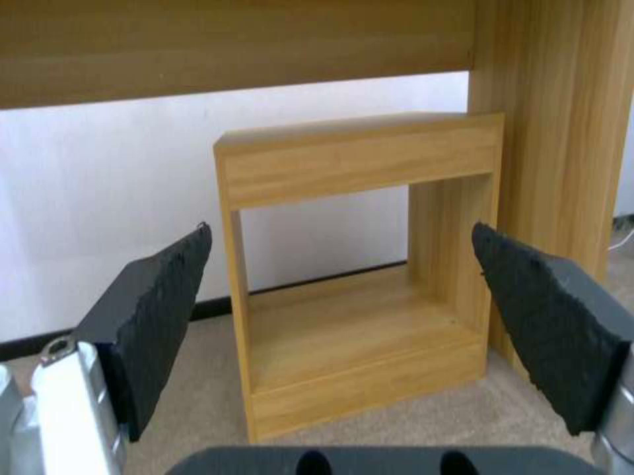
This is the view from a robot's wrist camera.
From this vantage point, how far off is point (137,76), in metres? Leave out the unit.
0.700
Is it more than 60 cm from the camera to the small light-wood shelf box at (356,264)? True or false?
true
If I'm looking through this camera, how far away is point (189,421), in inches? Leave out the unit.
29.7
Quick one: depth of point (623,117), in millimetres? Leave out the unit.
512
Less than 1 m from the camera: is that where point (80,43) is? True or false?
true
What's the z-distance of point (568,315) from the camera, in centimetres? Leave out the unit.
8.1
